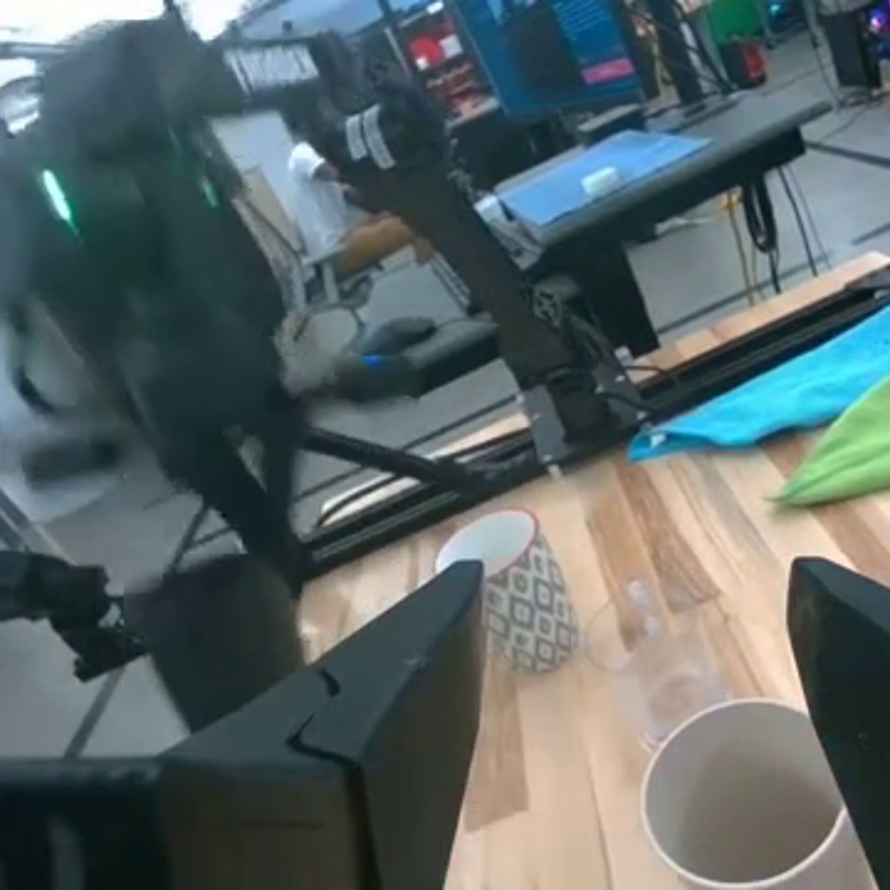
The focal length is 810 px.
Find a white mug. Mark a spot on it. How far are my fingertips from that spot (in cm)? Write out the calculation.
Where the fingertips would meet: at (639, 588), depth: about 10.9 cm
White mug: at (527, 616), depth: about 57.9 cm
Forward = object depth - fingertip depth = 57.9 - 10.9 = 47.0 cm
Right of the fingertips: about -3.5 cm
Down from the fingertips: about 10.1 cm
Total distance = sqrt(forward^2 + right^2 + down^2) = sqrt(47.0^2 + (-3.5)^2 + 10.1^2) = 48.2 cm
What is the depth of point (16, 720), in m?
2.83
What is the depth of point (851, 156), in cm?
437.9
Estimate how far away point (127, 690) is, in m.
2.72
